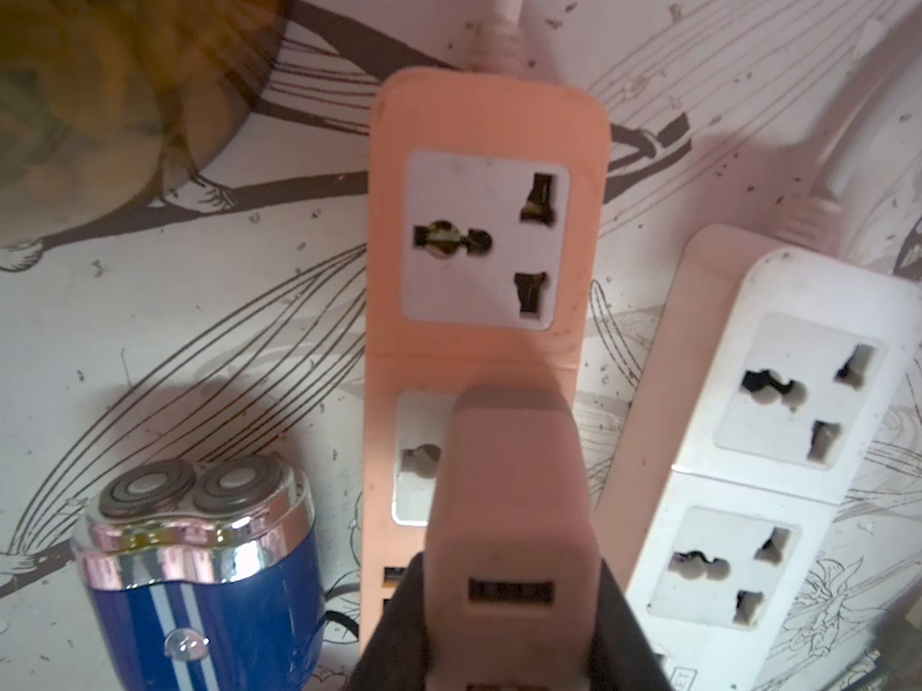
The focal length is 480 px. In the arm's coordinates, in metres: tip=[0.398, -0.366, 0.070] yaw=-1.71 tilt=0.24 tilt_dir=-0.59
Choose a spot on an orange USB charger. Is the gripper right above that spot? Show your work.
Orange USB charger: at (507, 483)
Spot straight below the gripper: (510, 582)
Offset right in the image: about -0.001 m
Offset up in the image: about 0.028 m
Image right, in the arm's axes = (cos(yaw), sin(yaw)) = (cos(-1.71), sin(-1.71)) = (-0.139, -0.990)
Image up, in the arm's axes = (-sin(yaw), cos(yaw)) = (0.990, -0.139)
Move = offset right * image right + offset up * image up = -0.001 * (-0.139, -0.990) + 0.028 * (0.990, -0.139) = (0.028, -0.003) m
Goal = tip + move = (0.398, -0.366) + (0.028, -0.003) = (0.426, -0.369) m
Distance to move = sqrt(0.028^2 + (-0.003)^2) = 0.028 m
Lined up (within 0.02 m)? 0.028 >= 0.02, so no
